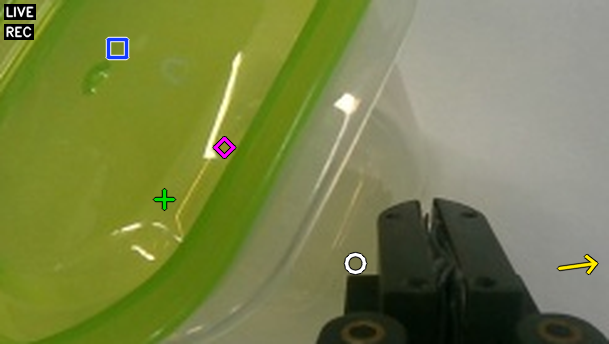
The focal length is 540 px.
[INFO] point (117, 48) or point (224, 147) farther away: Point (117, 48)
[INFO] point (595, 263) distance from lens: 10.1 centimeters
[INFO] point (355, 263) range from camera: 11.2 centimeters
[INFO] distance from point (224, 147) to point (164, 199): 2.4 centimeters
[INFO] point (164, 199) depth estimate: 17.2 centimeters
